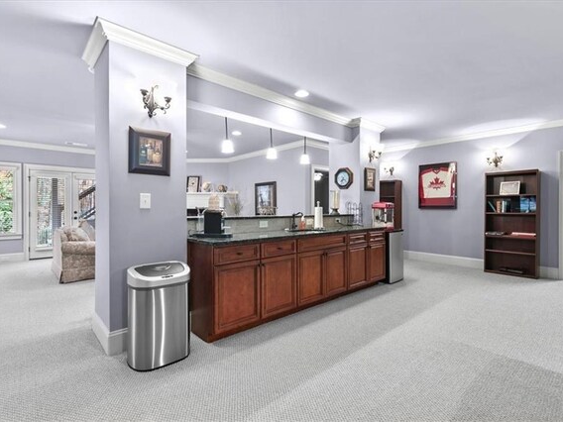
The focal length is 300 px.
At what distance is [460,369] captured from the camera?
223cm

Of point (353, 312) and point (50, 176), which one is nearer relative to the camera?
point (353, 312)

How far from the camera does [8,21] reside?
237 cm

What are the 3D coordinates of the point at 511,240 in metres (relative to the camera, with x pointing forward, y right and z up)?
(5.43, 4.16, -0.53)

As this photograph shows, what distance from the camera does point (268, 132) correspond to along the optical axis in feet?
19.4

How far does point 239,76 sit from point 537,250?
543cm

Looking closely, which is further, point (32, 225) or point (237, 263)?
point (32, 225)

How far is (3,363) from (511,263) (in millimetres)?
7057

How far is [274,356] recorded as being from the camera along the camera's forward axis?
2438mm

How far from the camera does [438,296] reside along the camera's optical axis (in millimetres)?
4000

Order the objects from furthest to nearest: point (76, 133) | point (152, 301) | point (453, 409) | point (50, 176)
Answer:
point (50, 176), point (76, 133), point (152, 301), point (453, 409)

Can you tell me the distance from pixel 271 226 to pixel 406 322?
1948 millimetres

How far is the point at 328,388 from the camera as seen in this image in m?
2.00

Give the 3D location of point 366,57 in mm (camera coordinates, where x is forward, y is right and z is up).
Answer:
(2965, 836, 1507)

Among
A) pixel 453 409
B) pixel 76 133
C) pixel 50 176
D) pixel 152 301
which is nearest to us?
pixel 453 409

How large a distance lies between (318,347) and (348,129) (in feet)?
11.9

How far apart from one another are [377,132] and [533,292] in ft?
11.0

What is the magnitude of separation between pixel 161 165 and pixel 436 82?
3.20 m

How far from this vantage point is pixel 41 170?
6.87 meters

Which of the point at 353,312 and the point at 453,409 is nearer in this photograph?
the point at 453,409

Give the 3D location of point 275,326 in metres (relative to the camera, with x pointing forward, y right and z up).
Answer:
(3.04, -0.06, -1.16)

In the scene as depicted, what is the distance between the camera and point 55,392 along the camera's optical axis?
197 centimetres

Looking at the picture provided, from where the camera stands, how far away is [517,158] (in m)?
5.38
